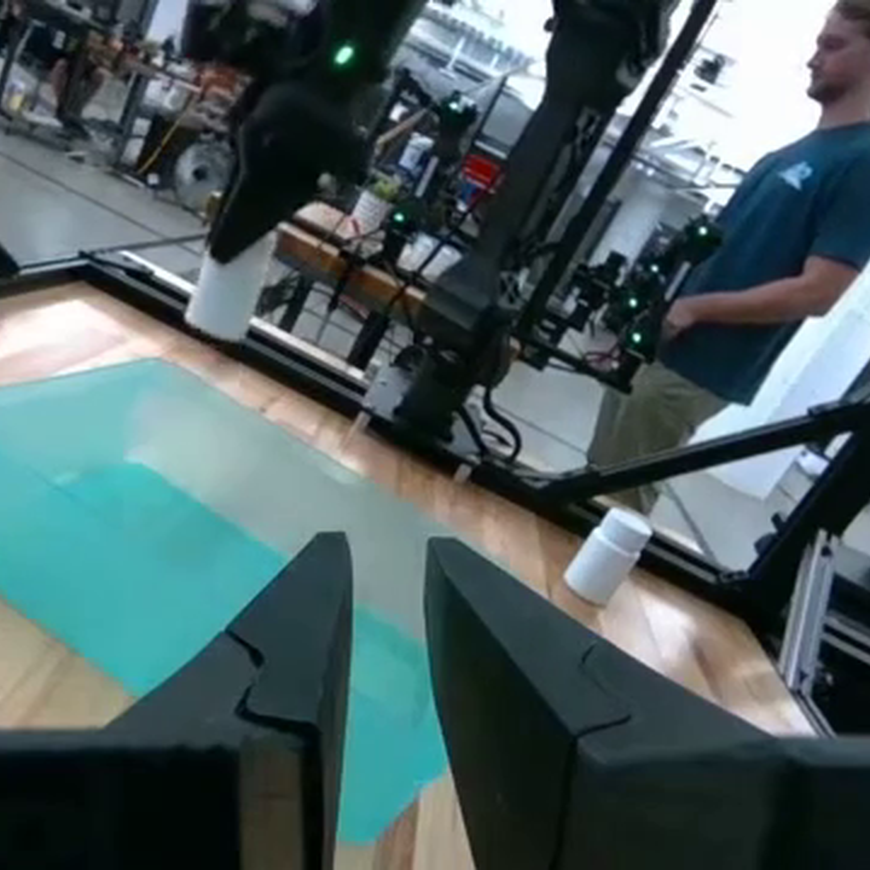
The gap from the gripper tips to the teal bin @ column 390, row 653 is around 34 centimeters.
